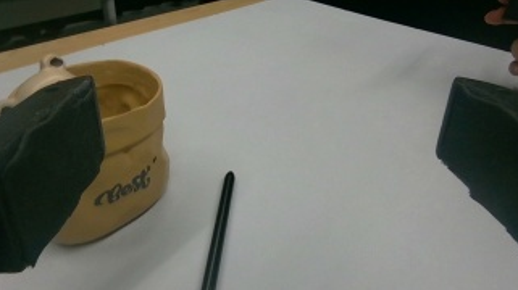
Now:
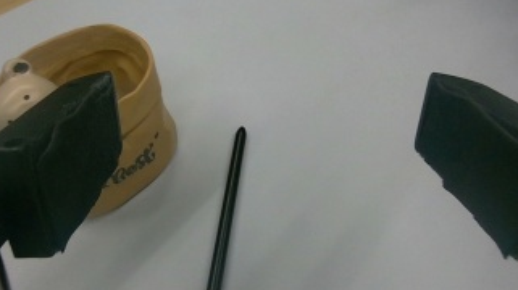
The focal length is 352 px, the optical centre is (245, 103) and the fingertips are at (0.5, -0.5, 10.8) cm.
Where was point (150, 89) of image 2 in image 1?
[156, 111]
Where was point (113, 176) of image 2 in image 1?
[108, 192]
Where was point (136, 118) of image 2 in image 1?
[140, 132]
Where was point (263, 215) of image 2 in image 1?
[253, 247]
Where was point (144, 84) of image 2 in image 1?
[149, 105]
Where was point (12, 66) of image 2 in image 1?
[49, 59]
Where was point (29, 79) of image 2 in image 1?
[62, 73]
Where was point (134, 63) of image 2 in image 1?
[140, 96]
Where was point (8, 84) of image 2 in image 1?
[43, 73]
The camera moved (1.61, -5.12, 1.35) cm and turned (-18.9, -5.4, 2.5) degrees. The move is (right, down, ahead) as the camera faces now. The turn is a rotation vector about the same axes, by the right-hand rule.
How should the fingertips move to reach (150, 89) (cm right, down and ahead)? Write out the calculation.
Match in image 1: (156, 111)
Lens distortion: small
Without the rotation = (156, 111) rotated by (18.9, 5.4, -2.5) degrees = (185, -4)
Shift in y = -4 - 89 = -93 px
Pixels from centre = -4 - 103 = -107 px
Depth = (focal length * move down - pixels from centre * move ahead) / shift = (352 * (-5.12) - (-107) * 1.35) / (-93) = (-1802.24 - (-144.45)) / (-93) = -1657.79 / (-93) = 17.8 cm
Right of the camera = (x - centre x) * depth / focal length = (150 - 245) * 17.8 / 352 = -4.8 cm
Down from the camera = (y - centre y) * depth / focal length = (89 - 103) * 17.8 / 352 = -0.7 cm
Offset = (right, down, depth) - fingertips = (-4.8, -0.7, 17.8) - (0.5, -0.5, 10.8) = (-5.3, -0.2, 7.0) cm
Between the fingers? no
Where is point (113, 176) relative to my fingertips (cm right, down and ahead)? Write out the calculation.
Match in image 1: (108, 192)
Lens distortion: small
Without the rotation = (108, 192) rotated by (18.9, 5.4, -2.5) degrees = (150, 78)
Shift in y = 78 - 176 = -98 px
Pixels from centre = 78 - 103 = -25 px
Depth = (focal length * move down - pixels from centre * move ahead) / shift = (352 * (-5.12) - (-25) * 1.35) / (-98) = (-1802.24 - (-33.75)) / (-98) = -1768.49 / (-98) = 18.0 cm
Right of the camera = (x - centre x) * depth / focal length = (113 - 245) * 18.0 / 352 = -6.8 cm
Down from the camera = (y - centre y) * depth / focal length = (176 - 103) * 18.0 / 352 = 3.7 cm
Offset = (right, down, depth) - fingertips = (-6.8, 3.7, 18.0) - (0.5, -0.5, 10.8) = (-7.3, 4.2, 7.2) cm
Between the fingers? no
